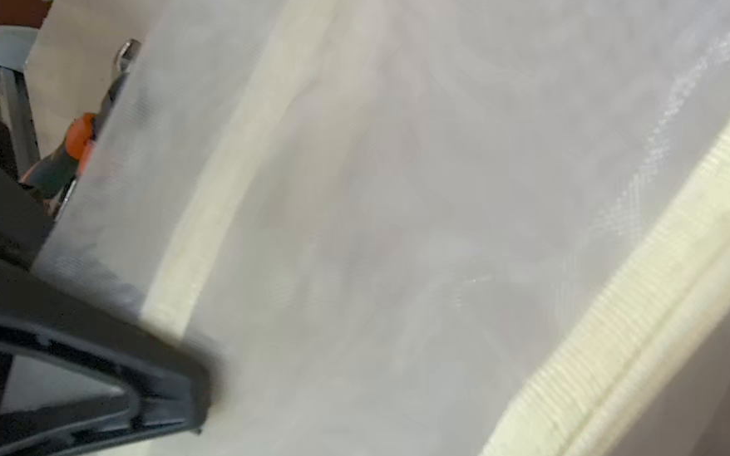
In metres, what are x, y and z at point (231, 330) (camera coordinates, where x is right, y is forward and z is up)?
(-0.029, 0.134, -0.022)

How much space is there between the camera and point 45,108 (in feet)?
1.542

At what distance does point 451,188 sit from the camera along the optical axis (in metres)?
0.109

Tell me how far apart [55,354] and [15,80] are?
20.21 inches

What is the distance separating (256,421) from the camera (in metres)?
0.135

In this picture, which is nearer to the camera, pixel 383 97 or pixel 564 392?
pixel 564 392

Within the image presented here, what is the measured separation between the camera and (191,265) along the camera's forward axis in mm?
136

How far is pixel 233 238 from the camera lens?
0.135m

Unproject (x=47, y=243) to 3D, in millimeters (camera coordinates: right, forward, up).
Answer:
(-70, 141, -3)

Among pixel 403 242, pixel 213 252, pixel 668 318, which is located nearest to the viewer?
pixel 668 318

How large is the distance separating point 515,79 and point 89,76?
389mm

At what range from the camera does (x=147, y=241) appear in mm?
139

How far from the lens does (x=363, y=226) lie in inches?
4.76

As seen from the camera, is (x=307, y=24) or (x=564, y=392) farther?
(x=307, y=24)

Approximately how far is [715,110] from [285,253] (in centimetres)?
9.0

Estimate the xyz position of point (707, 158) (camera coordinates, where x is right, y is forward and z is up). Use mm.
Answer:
(50, 75, 10)

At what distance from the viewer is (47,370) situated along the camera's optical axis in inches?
5.46

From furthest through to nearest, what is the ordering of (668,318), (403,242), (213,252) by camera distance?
(213,252) > (403,242) > (668,318)

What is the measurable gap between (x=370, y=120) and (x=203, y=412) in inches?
2.71

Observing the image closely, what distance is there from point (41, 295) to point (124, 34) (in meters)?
0.304

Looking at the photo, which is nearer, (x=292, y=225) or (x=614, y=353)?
(x=614, y=353)

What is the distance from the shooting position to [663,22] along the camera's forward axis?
0.083 m
